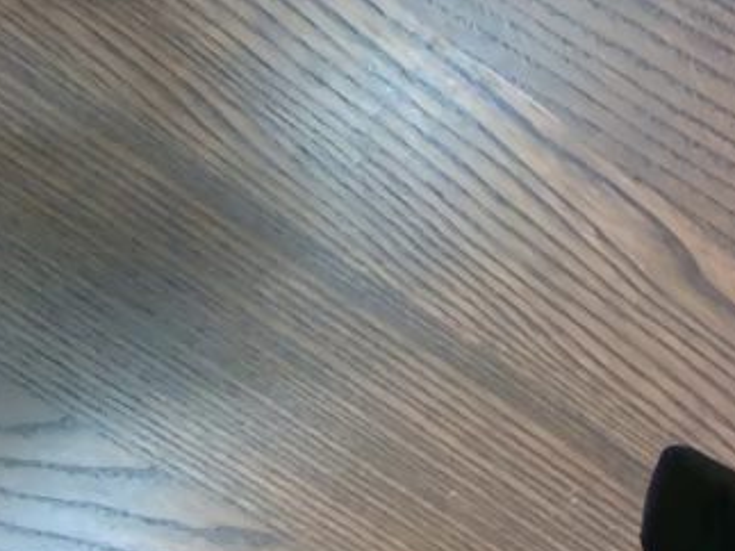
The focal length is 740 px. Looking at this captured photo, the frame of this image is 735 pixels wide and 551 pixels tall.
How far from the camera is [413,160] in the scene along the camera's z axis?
23.2 cm

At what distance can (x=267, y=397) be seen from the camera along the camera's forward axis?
24.2 centimetres

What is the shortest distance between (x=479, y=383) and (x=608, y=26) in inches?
4.71

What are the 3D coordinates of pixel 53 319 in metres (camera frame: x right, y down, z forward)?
(-0.098, 0.014, 0.220)

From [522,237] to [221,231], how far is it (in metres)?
0.10

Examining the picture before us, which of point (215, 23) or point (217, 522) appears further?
point (217, 522)

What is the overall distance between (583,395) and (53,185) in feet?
0.61

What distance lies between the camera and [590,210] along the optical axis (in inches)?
9.83

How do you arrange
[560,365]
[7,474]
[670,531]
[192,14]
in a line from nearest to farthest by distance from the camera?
1. [670,531]
2. [192,14]
3. [7,474]
4. [560,365]

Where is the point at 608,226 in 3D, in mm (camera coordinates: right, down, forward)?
(76, -16, 253)

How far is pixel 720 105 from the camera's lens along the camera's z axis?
25.0cm

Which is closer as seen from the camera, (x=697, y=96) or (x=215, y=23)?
(x=215, y=23)

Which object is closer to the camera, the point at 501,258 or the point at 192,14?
the point at 192,14

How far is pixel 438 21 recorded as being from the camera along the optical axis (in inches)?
8.77

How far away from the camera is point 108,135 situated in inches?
8.24

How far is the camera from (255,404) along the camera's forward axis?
242mm

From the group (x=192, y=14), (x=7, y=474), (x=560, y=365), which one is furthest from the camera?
(x=560, y=365)

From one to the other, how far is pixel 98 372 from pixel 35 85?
91 mm

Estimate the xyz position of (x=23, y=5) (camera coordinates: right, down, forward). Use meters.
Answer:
(-0.098, -0.077, 0.195)

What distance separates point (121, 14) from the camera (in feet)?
0.66

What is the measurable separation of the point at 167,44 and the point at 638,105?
0.483ft

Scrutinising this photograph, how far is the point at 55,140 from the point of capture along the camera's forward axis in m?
0.21

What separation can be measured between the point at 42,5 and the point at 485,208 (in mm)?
148
